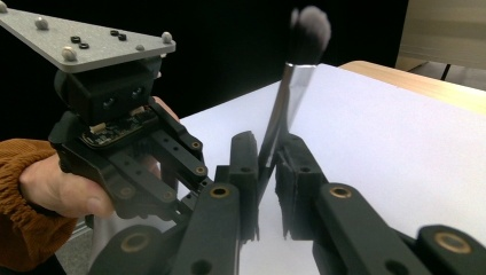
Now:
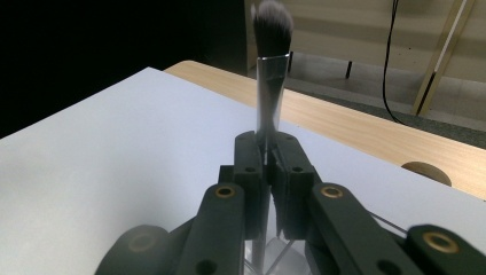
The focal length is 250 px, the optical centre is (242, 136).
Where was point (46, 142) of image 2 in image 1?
[242, 118]
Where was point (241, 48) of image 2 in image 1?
[390, 57]
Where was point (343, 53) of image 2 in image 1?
out of view
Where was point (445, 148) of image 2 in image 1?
out of view
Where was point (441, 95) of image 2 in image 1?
out of view
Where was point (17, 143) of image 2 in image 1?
[218, 116]
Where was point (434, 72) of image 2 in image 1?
out of view
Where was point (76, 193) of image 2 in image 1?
hidden
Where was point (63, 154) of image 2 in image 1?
[261, 130]
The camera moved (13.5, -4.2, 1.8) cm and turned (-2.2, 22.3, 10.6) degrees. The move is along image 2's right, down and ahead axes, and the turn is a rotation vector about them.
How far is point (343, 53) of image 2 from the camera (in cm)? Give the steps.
In image 1: out of view, so can't triangulate
Depth ≈ 134.1 cm
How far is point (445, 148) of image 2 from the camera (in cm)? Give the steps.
In image 1: out of view, so can't triangulate
Depth ≈ 30.7 cm
